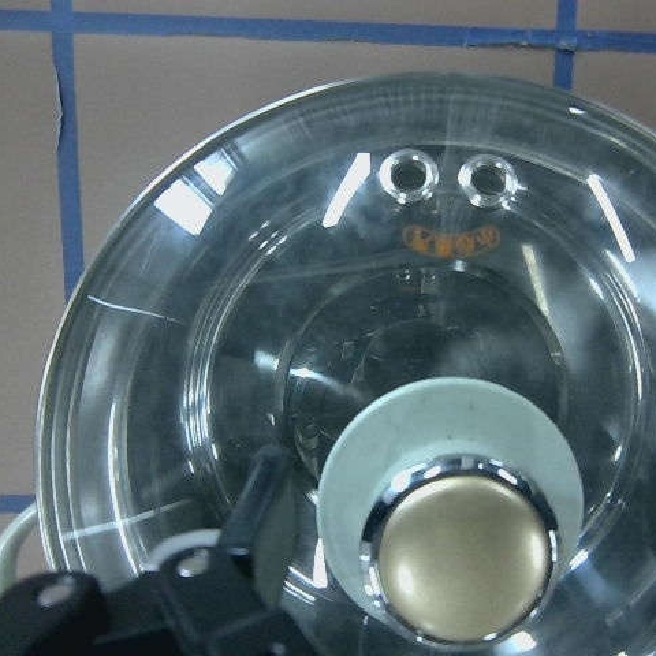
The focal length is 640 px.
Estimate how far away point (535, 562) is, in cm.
13.7
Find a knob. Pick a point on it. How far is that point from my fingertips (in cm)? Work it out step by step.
Where the fingertips would meet: pixel (470, 481), depth ~ 15.9 cm
Knob: pixel (469, 550), depth ~ 13.6 cm
Ahead = object depth - fingertip depth = 13.6 - 15.9 = -2.3 cm
Right of the fingertips ~ -0.2 cm
Down from the fingertips ~ 0.9 cm
Total distance = sqrt(ahead**2 + right**2 + down**2) = sqrt((-2.3)**2 + (-0.2)**2 + 0.9**2) = 2.5 cm
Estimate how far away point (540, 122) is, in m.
0.180
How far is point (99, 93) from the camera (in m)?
0.304
